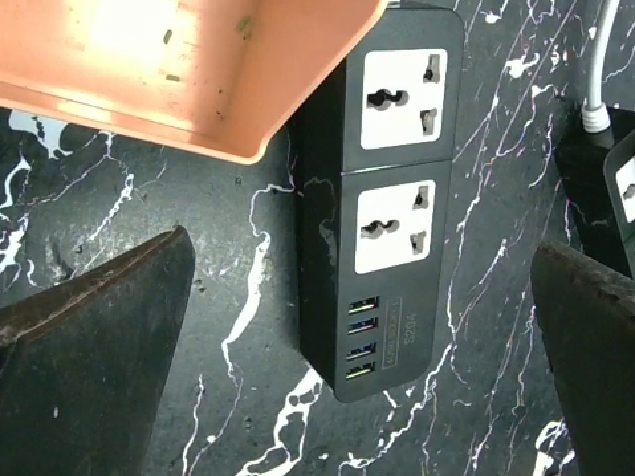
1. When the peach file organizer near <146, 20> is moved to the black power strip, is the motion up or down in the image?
down
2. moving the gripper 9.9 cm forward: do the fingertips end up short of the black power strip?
no
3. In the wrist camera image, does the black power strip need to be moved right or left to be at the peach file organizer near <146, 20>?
left
